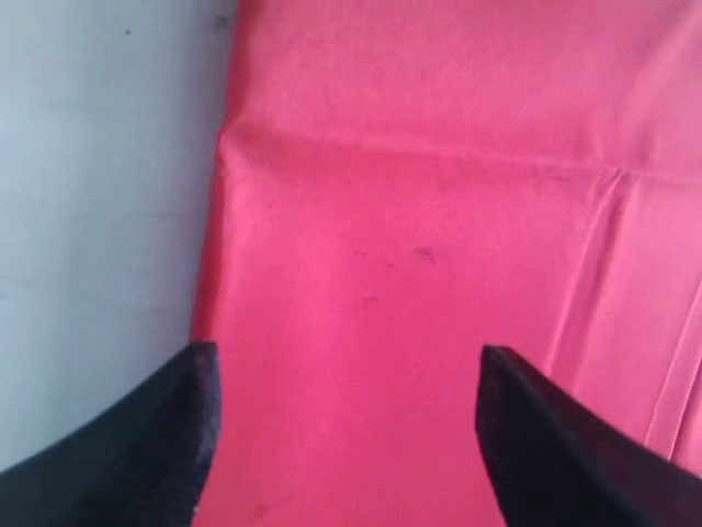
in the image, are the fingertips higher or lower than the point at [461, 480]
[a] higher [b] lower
[a]
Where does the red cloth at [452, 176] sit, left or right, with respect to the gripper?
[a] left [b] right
[b]
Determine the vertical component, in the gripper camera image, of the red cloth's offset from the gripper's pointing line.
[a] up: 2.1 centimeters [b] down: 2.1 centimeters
[a]
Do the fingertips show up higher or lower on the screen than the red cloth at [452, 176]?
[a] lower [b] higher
[a]
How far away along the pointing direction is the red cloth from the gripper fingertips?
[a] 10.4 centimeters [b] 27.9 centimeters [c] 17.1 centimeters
[a]
